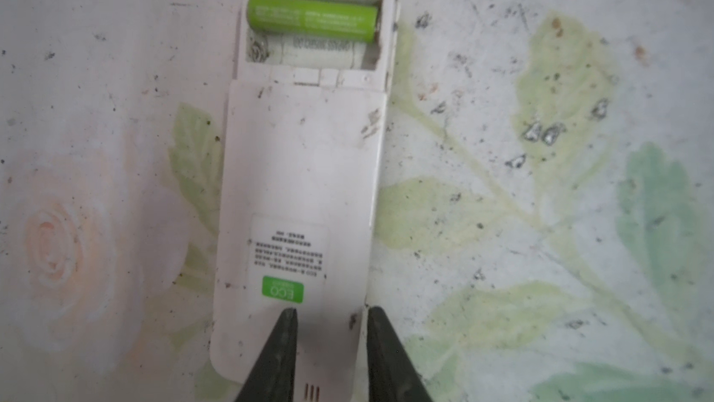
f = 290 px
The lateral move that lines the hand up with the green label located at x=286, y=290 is 0.6 in left.
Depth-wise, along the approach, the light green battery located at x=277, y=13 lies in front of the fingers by 1.8 in.
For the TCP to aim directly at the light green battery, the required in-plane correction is 0.7 in left and 3.4 in up.
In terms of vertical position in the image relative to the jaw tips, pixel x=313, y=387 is further down.
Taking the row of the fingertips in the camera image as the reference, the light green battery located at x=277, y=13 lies above it.
